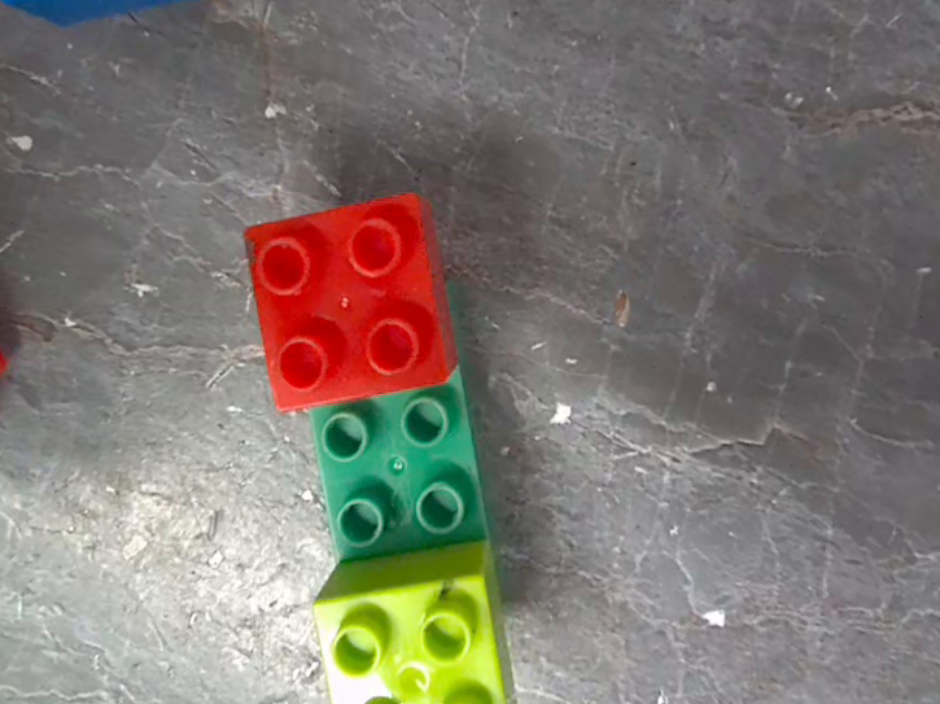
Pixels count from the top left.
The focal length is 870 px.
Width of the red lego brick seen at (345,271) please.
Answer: It measures about 3 cm.
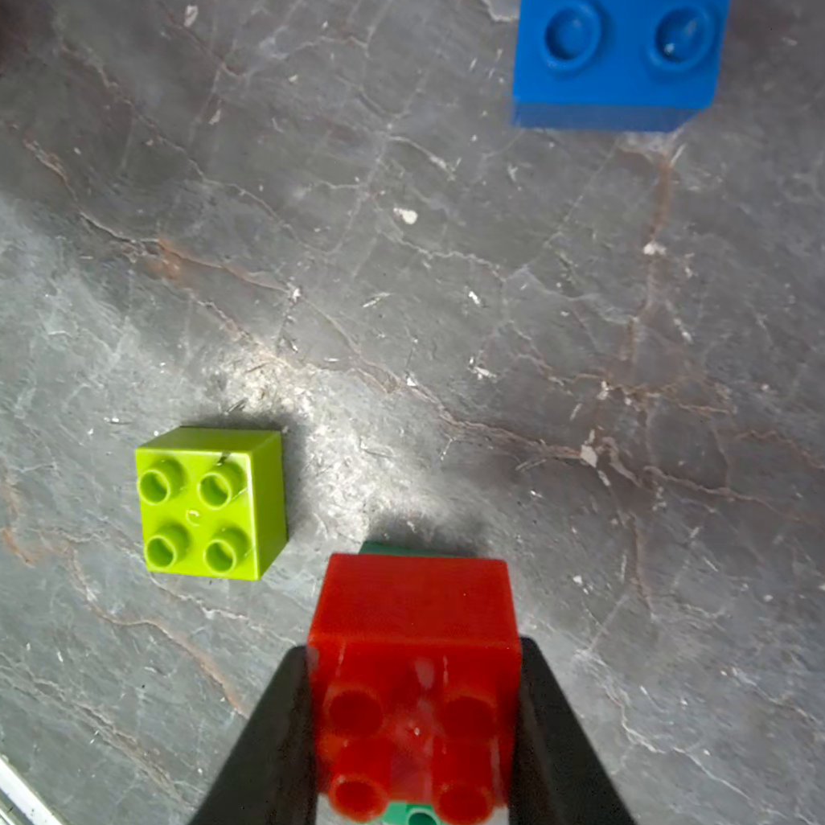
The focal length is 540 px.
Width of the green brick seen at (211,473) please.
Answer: It measures about 4 cm.
